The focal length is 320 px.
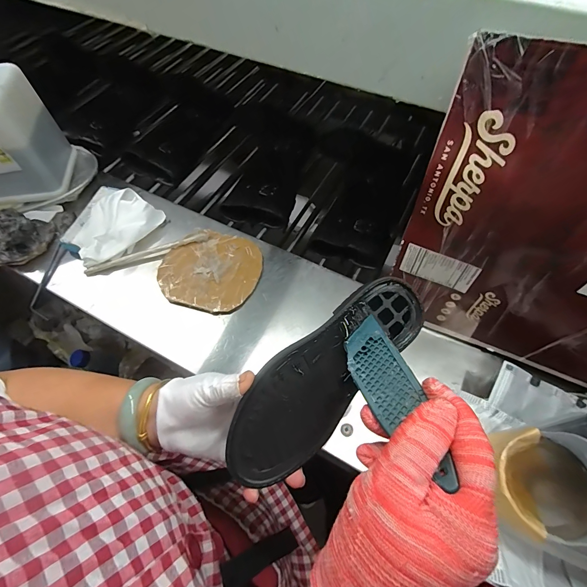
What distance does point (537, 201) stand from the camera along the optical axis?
0.880ft

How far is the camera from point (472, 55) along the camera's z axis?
23.3 centimetres

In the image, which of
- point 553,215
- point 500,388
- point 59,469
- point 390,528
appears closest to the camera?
point 390,528

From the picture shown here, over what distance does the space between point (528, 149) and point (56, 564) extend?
0.423 m

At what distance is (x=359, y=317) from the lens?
0.829ft

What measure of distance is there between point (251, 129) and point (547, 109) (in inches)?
20.95

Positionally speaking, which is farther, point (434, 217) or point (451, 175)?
point (434, 217)

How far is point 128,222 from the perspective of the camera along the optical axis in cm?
52.9

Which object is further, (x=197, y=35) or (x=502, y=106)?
(x=197, y=35)

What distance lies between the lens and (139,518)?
0.741ft

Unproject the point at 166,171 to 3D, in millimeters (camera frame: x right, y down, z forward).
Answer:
(-247, -237, 621)

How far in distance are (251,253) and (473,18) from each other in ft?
1.235

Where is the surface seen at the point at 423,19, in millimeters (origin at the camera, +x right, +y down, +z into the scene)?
(99, -208, 243)

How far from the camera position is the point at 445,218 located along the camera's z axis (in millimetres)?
325

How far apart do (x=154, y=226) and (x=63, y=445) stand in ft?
1.281

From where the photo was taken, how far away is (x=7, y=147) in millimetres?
488

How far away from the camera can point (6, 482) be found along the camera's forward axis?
0.189 metres

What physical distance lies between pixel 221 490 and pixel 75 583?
21.7 cm

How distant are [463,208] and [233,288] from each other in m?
0.321

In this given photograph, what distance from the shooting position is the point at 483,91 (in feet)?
0.799

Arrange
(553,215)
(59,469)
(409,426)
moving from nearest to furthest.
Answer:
(409,426) < (59,469) < (553,215)

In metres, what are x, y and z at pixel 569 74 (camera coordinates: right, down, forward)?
(0.186, -0.148, 0.215)
